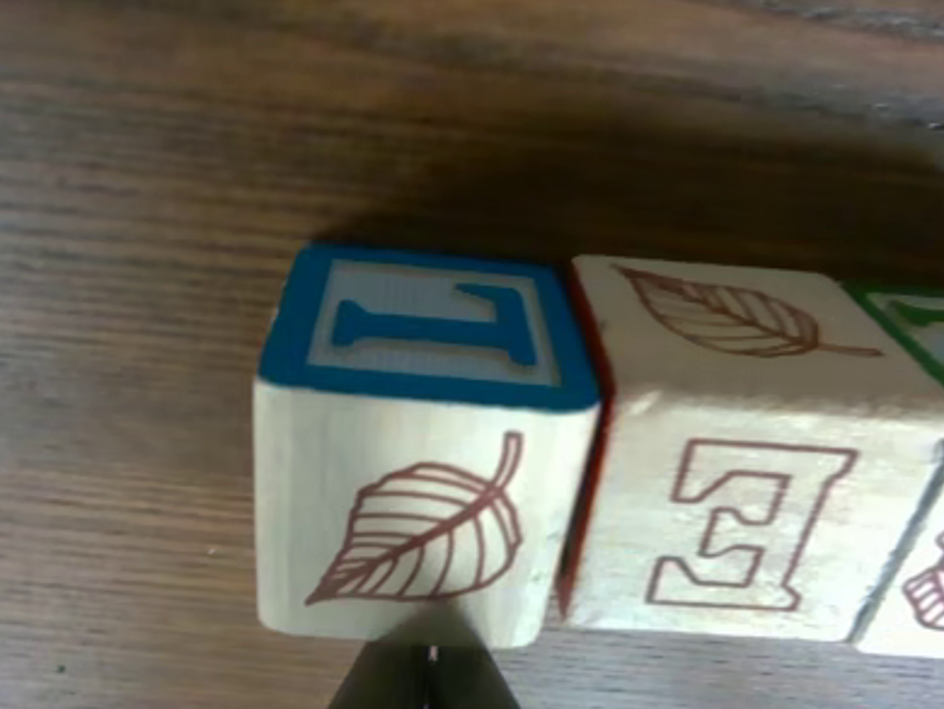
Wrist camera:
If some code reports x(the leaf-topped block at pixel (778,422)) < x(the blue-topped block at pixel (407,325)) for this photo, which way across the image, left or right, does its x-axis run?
left
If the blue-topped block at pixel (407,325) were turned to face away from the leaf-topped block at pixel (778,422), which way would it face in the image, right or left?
left
